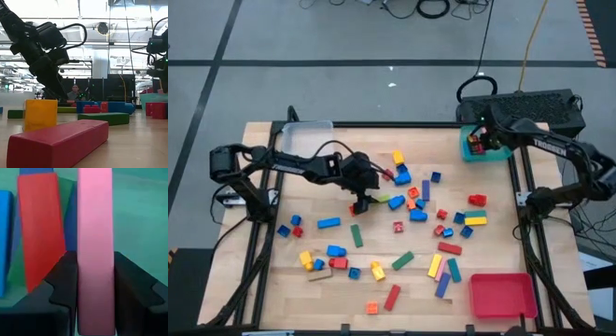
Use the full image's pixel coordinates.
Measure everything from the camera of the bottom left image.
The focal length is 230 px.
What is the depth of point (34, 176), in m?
0.141
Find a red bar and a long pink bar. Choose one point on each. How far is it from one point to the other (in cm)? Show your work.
Red bar: at (42, 223), depth: about 14.0 cm
Long pink bar: at (95, 226), depth: about 9.0 cm
Gap across the image: about 2.7 cm
Depth gap = 14.0 - 9.0 = 5.0 cm
Total distance = sqrt(gap across the image^2 + depth gap^2) = sqrt(2.7^2 + 5.0^2) = 5.7 cm
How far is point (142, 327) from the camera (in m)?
0.062
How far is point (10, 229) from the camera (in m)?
0.168
